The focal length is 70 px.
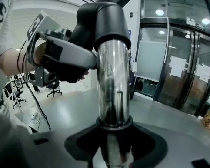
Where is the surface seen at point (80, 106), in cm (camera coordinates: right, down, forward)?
(-63.8, 57.2, 157.6)

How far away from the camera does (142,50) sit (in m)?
1.991

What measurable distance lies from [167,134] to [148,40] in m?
2.773

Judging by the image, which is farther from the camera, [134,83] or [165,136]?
[134,83]

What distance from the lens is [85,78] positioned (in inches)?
131.25

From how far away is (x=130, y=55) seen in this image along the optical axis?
1.788 meters

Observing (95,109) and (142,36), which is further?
(142,36)

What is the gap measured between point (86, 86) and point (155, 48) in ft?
11.068

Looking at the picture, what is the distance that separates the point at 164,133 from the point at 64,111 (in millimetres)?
2235

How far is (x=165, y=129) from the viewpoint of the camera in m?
0.800

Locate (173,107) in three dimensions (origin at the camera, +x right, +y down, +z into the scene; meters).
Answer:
(2.334, 0.794, 1.427)

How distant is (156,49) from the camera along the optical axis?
165.0cm

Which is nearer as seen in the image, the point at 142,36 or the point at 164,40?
the point at 164,40

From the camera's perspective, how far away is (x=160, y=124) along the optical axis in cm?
96.2

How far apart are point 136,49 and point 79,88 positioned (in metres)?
3.107

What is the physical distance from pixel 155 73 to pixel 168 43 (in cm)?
114.0

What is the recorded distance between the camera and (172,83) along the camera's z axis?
1.426m

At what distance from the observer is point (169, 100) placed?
1.531m

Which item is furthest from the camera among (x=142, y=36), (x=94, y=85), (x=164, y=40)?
(x=94, y=85)

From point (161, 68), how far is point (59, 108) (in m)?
3.226

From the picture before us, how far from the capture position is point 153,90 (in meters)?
1.948

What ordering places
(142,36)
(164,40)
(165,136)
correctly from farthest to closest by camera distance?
(142,36) → (164,40) → (165,136)

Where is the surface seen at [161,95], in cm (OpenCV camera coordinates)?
(193.1, 37.4, 172.9)
